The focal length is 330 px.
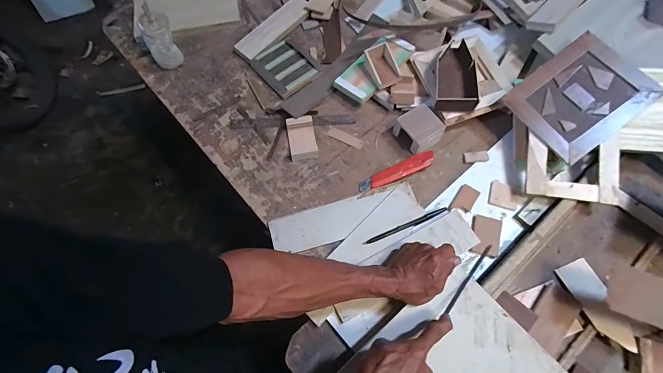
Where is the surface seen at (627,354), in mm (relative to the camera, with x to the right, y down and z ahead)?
(431, 245, 483)

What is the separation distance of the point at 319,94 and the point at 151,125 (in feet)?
3.845

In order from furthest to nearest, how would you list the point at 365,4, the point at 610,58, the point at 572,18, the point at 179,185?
the point at 179,185, the point at 365,4, the point at 572,18, the point at 610,58

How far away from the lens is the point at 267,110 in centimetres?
67.7

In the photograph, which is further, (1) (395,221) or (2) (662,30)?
(2) (662,30)

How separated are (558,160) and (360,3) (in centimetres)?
55.2

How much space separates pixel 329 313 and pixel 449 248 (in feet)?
0.680

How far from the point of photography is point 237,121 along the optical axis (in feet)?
2.188

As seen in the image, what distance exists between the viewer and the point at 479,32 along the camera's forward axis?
2.383ft

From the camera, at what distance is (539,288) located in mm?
510

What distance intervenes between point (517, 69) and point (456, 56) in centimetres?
12.5

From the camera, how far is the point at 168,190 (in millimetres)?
1430

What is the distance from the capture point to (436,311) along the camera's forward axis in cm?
47.2

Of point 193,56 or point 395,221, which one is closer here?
point 395,221

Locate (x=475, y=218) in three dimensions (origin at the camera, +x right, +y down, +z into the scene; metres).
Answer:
(0.250, 0.055, 0.575)

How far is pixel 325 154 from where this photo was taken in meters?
0.640

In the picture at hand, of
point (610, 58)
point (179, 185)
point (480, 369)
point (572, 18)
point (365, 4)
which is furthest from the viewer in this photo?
point (179, 185)

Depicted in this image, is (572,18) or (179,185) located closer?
(572,18)

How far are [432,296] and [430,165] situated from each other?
0.799 ft

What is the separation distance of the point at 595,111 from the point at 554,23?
18.8 cm

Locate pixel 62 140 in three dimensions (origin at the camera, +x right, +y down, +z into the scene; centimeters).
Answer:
(-116.6, -20.1, 143.8)

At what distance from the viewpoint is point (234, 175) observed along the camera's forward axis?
0.619 metres

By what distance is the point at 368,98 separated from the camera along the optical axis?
66.0 cm
